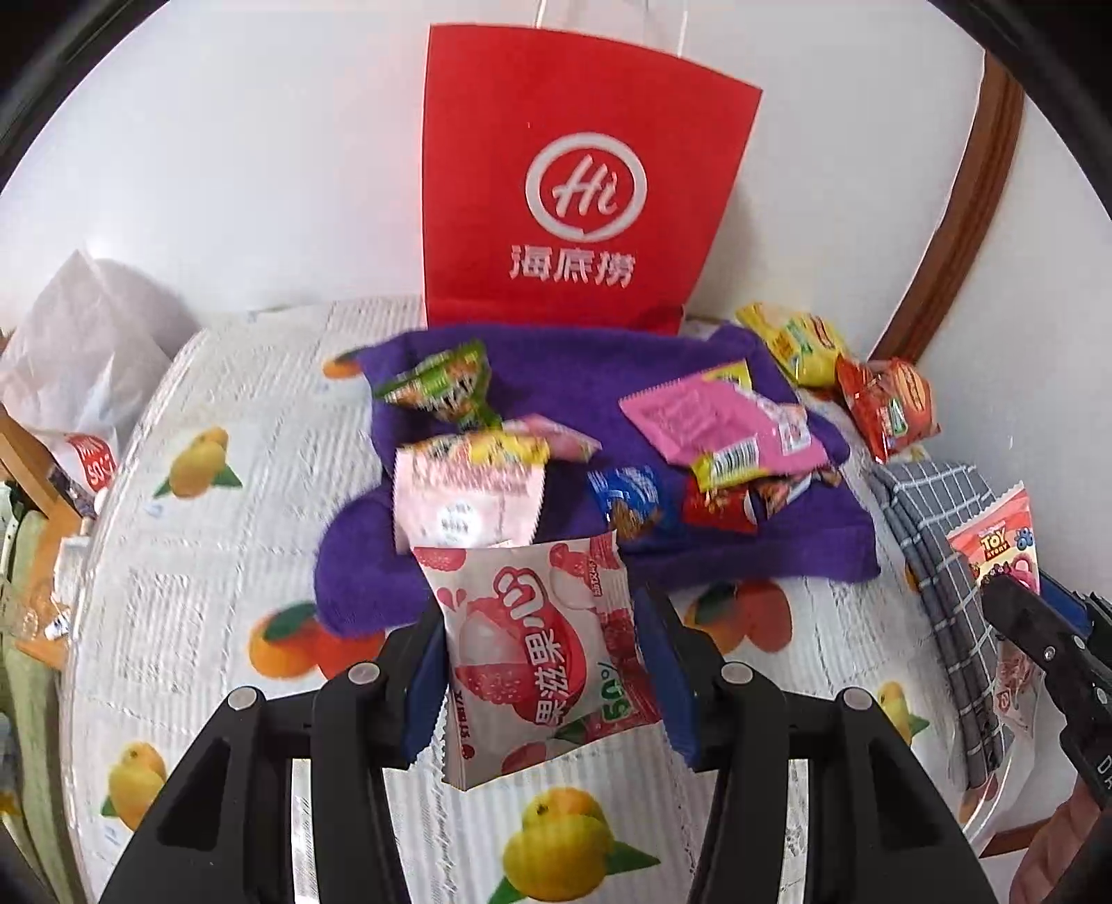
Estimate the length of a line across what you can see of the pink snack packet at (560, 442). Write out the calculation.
Physical size ≈ 5.0 cm
Endpoints: (511, 420), (591, 456)
Apparent size = √((591 - 511)² + (456 - 420)²) = 88 px
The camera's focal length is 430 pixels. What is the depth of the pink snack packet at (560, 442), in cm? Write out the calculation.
Distance from the camera = focal length × physical size / apparent size = 430 × 5.0 / 88 = 24.4 cm
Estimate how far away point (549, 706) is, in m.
0.100
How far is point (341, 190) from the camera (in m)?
0.298
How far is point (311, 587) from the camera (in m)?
0.210
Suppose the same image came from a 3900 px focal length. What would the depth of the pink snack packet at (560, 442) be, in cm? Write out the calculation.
Distance from the camera = focal length × physical size / apparent size = 3900 × 5.0 / 88 = 221.6 cm
